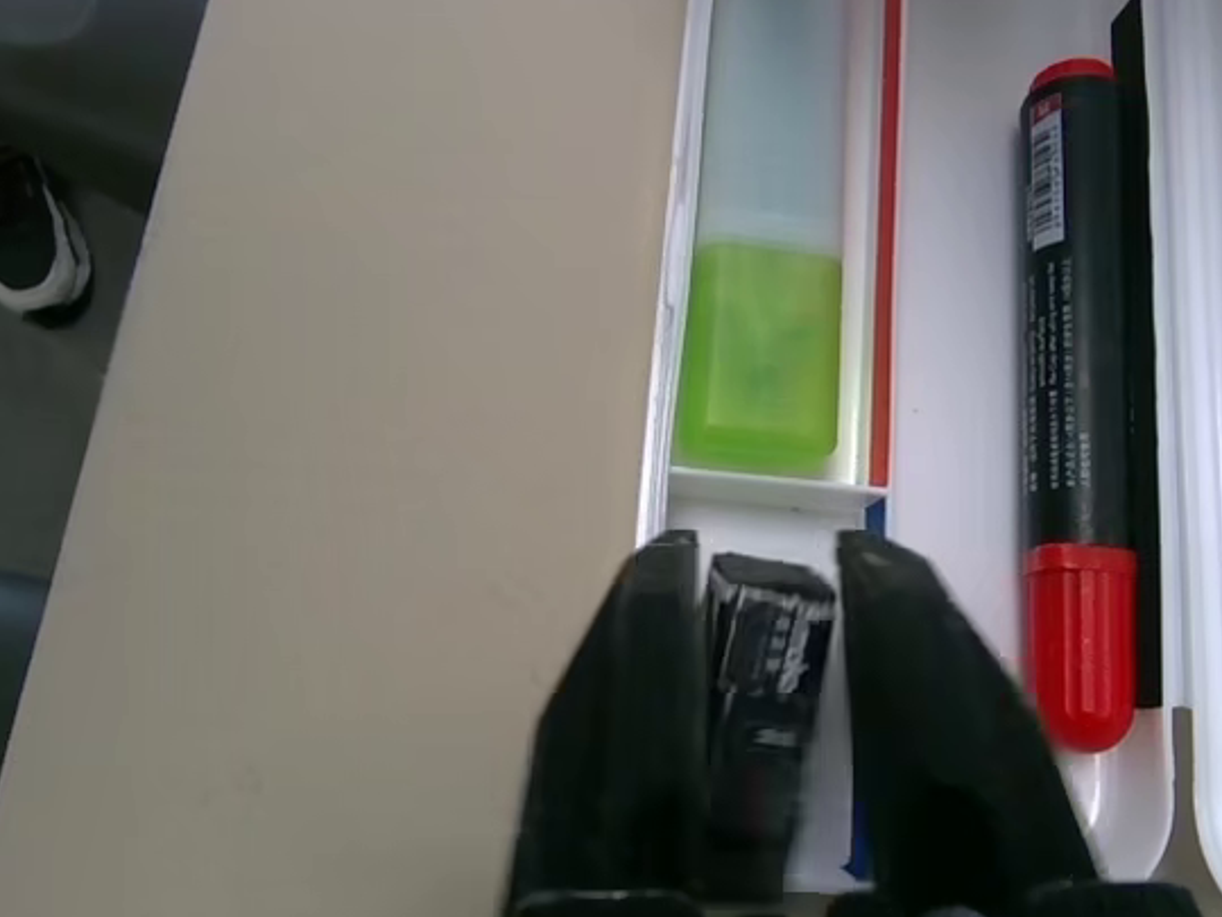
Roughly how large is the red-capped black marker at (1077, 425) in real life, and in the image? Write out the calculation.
True span ~ 12.4 cm
Edge pixels: (1071, 59), (1083, 750)
Apparent span = sqrt((1083 - 1071)**2 + (750 - 59)**2) = 691 px
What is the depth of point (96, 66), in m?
0.310
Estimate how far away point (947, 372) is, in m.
0.160
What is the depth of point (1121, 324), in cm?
15.4
